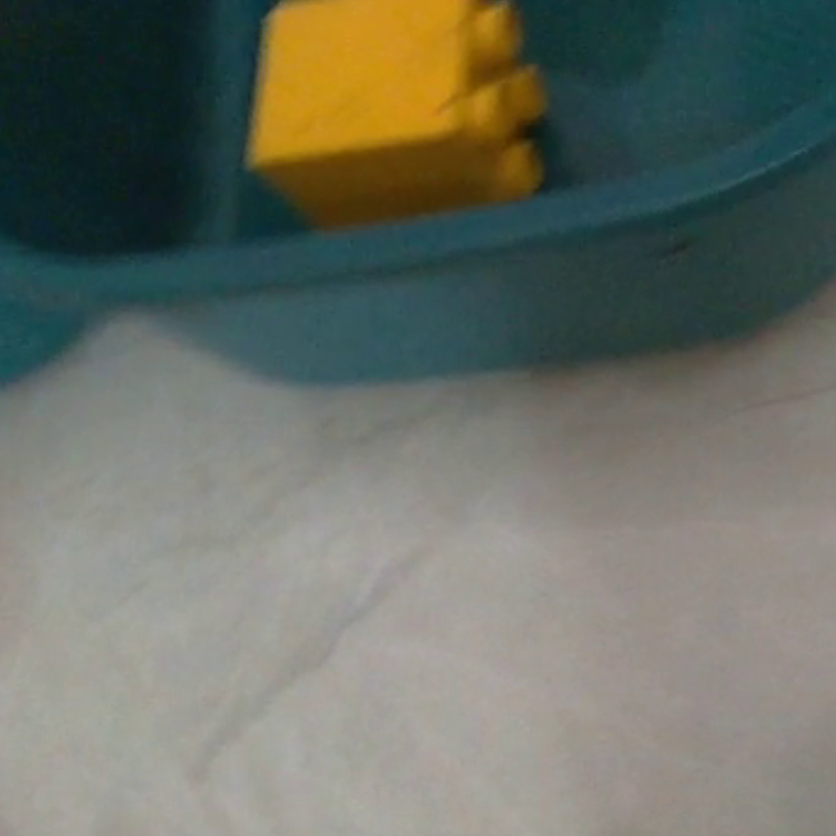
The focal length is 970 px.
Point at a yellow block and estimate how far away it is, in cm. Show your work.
Location: (398, 94)
Opposite edges: (251, 121), (536, 74)
Apparent size = √((536 − 251)² + (121 − 74)²) = 289 px
Actual size ≈ 5.2 cm
Distance from the camera = focal length × actual size ÷ apparent size = 970 × 5.2 ÷ 289 = 17.5 cm
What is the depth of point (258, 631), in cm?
18.7
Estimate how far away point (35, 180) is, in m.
0.161
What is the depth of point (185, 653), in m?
0.191
